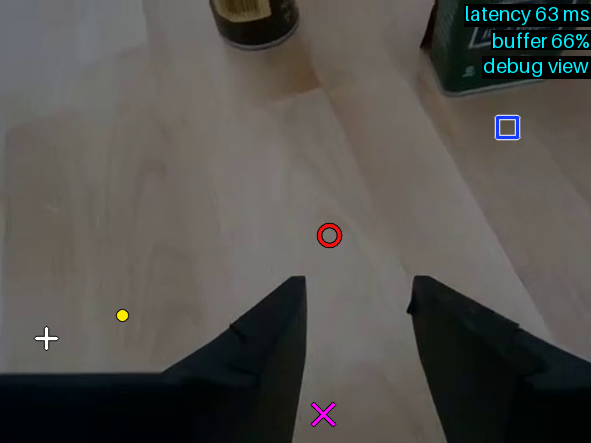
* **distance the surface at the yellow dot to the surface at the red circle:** 95 mm
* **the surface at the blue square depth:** 189 mm
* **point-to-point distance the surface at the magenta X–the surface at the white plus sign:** 122 mm
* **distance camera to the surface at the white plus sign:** 175 mm
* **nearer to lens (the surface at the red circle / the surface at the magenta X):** the surface at the magenta X
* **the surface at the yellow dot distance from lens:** 175 mm
